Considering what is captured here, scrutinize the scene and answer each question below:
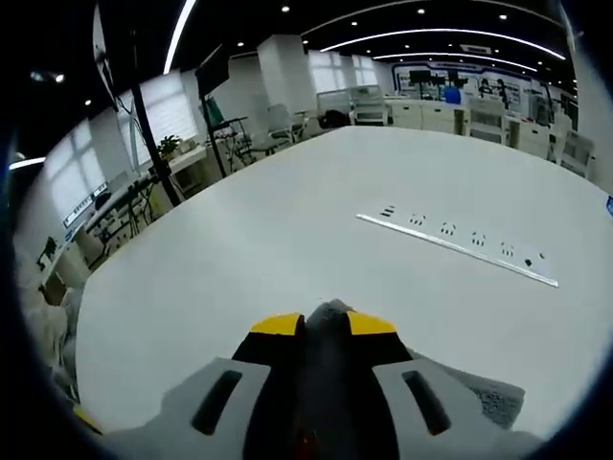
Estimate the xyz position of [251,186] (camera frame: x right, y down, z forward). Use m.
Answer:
(-0.149, -0.084, 0.439)

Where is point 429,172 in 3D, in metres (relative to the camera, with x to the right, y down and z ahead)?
(0.217, -0.099, 0.340)

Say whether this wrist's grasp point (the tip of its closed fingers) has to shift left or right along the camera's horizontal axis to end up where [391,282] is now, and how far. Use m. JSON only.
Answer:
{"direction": "right", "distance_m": 0.057}

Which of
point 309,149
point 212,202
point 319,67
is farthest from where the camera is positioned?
point 319,67

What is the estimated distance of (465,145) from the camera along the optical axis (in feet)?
1.50

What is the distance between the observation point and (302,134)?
10.859 ft

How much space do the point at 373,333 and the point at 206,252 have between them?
0.858 ft

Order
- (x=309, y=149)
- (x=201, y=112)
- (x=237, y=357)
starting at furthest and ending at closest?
(x=201, y=112) > (x=309, y=149) > (x=237, y=357)

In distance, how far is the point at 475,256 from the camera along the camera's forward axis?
0.17m

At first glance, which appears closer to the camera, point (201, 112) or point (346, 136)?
point (346, 136)

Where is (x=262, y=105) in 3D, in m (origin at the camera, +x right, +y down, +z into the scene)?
(-1.284, -2.782, 4.108)

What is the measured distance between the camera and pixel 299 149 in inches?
24.93

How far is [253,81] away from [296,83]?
1154 mm

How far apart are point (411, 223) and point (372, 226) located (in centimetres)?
5.0

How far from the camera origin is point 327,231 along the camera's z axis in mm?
253

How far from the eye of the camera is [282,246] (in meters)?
0.24

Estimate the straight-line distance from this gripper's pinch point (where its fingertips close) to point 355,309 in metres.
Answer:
0.04

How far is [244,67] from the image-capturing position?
11.484ft

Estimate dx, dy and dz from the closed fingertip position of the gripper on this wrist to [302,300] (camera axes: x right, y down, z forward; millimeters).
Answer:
(-25, 15, 49)

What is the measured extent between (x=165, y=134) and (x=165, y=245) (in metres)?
4.42

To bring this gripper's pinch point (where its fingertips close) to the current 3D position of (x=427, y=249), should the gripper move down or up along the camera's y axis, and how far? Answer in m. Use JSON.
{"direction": "up", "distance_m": 0.027}

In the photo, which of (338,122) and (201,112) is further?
(338,122)

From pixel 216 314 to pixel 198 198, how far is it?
0.39 meters

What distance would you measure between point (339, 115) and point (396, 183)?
219.7 cm

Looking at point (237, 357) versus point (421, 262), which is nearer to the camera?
point (237, 357)

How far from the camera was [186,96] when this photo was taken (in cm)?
306.3

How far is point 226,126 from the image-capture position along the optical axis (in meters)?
1.44
